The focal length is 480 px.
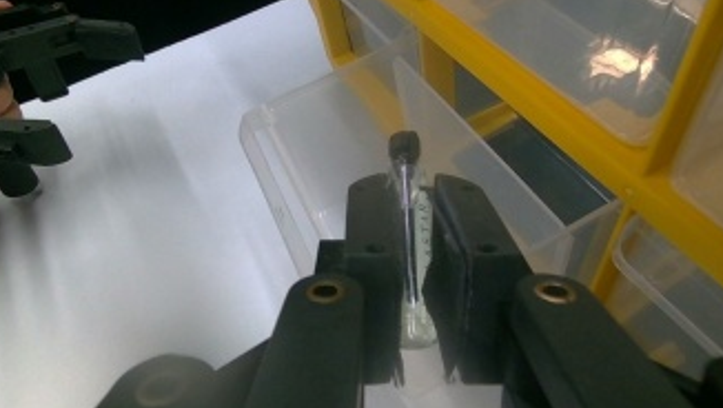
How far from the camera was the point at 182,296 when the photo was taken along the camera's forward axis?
0.28m

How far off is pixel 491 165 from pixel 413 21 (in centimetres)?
8.1

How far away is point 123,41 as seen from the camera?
11.77 inches

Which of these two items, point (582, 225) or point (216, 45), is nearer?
point (582, 225)

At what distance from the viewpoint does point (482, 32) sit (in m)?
0.18

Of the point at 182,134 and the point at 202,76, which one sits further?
the point at 202,76

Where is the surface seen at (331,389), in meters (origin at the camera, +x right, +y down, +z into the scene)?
(-0.003, 0.019, 0.049)

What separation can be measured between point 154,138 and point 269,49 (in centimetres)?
12.5

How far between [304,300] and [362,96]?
17.3cm

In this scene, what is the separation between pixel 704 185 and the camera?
11.8cm

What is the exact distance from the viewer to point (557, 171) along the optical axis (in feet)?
0.89

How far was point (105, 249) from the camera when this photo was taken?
312 mm

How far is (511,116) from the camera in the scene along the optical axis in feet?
0.92

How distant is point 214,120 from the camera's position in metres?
0.37

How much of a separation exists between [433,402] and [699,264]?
134 mm

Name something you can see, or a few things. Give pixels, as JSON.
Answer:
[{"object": "small clear vial", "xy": [409, 242]}]

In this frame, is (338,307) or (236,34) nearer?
(338,307)

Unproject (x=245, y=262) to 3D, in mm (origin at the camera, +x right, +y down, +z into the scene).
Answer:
(-68, 34, 286)
